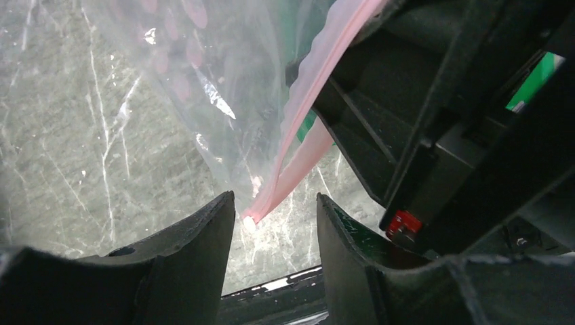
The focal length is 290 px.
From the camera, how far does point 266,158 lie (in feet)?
1.144

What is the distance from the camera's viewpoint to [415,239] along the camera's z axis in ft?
0.283

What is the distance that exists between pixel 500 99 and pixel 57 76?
0.425 m

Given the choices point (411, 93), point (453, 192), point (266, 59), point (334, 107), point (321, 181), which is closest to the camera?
point (453, 192)

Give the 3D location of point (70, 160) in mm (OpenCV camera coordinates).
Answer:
(-265, -4, 354)

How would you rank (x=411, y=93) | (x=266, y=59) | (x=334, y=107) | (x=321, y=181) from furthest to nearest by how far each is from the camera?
(x=321, y=181) > (x=266, y=59) > (x=334, y=107) > (x=411, y=93)

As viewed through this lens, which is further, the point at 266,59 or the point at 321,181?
the point at 321,181

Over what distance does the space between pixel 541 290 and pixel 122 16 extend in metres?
0.405

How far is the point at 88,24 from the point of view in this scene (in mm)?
327

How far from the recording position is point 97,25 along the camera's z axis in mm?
327

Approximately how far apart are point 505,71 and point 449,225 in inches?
1.46

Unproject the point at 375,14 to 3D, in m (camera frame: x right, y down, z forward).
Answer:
(0.023, -0.039, 0.076)

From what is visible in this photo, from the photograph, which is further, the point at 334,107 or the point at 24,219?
the point at 24,219

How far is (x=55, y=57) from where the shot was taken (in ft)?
1.094

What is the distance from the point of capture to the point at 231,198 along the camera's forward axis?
0.142 metres

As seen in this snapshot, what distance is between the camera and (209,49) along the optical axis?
331 millimetres

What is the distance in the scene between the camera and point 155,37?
32.9cm

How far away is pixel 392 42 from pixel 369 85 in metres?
0.020

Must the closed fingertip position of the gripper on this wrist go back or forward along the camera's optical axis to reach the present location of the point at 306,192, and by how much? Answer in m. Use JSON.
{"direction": "forward", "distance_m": 0.208}

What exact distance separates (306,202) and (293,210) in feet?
0.061

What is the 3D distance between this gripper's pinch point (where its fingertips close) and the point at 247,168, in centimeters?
20.7

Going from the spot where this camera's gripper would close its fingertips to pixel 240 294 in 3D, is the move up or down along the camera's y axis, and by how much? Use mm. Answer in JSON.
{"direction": "down", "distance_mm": 154}

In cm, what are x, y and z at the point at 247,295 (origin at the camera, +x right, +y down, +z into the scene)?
(-5.1, 17.2, 38.1)

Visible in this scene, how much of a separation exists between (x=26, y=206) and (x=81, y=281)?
0.439m

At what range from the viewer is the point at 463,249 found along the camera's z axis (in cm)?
7.3

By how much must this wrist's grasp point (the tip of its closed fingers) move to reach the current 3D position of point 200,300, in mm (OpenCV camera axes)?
(-21, 25, -58)

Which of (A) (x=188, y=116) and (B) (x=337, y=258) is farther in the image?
(A) (x=188, y=116)
